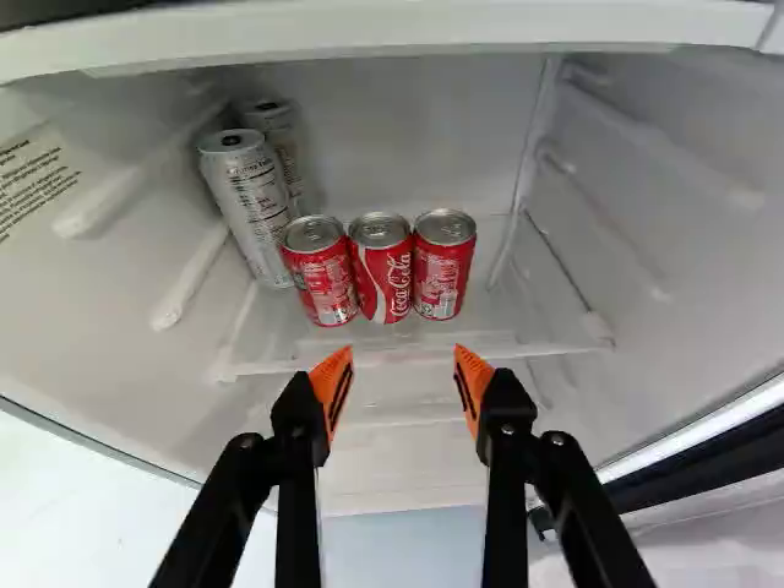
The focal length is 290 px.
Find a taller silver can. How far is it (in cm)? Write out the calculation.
Location: (250, 206)
Endpoints: (226, 222), (288, 191)
Span in pixels = sqrt((288 - 226)^2 + (222 - 191)^2) = 69 px
Real span ≈ 6.7 cm
Depth = focal length * real span / span in pixels = 290 * 6.7 / 69 = 28.2 cm
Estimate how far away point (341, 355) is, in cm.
17.8
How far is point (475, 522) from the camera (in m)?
0.529
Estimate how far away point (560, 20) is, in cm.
11.6
